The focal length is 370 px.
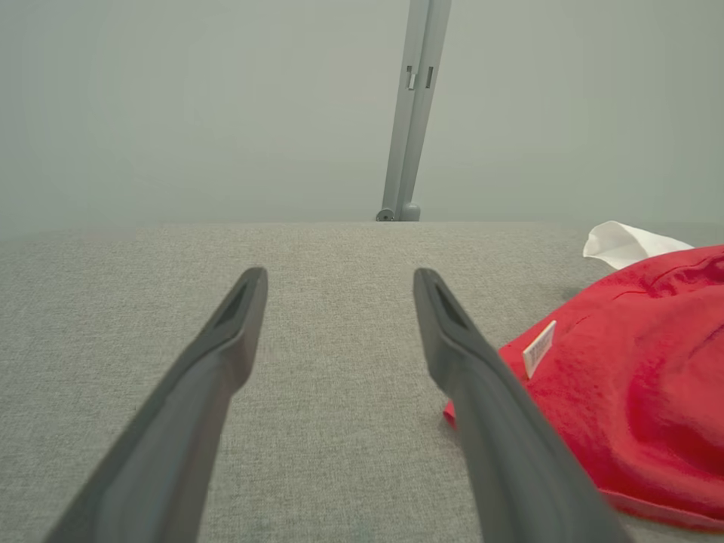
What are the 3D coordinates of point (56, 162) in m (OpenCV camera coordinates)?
(-0.513, -0.184, 0.563)

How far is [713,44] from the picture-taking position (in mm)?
704

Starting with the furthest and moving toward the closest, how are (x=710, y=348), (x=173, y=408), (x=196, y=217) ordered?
(x=196, y=217), (x=710, y=348), (x=173, y=408)

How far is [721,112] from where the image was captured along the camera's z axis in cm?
79.6

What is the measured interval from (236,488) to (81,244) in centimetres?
29.8

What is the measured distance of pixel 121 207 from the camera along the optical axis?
63.2 cm

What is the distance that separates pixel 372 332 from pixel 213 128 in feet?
1.656

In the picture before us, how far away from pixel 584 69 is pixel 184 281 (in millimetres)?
776

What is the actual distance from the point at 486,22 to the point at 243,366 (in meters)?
0.719

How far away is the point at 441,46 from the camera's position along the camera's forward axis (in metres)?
0.611

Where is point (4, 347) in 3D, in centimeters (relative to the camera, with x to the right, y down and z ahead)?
(-24.0, 5.2, 22.2)

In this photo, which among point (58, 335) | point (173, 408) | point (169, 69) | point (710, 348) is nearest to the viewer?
point (173, 408)

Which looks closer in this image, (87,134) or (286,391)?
(286,391)

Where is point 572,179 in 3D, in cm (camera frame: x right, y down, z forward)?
(44.9, -19.9, 82.0)

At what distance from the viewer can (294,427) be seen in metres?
0.201

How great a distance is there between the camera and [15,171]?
55.4 cm

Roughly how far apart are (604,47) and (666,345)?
691 millimetres

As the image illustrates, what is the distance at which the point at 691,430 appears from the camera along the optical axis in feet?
0.627

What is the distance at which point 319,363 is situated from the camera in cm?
23.7

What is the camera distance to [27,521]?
0.489ft

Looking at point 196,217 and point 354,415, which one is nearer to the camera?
point 354,415

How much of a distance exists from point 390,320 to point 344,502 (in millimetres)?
128

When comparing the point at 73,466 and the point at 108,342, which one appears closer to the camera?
the point at 73,466
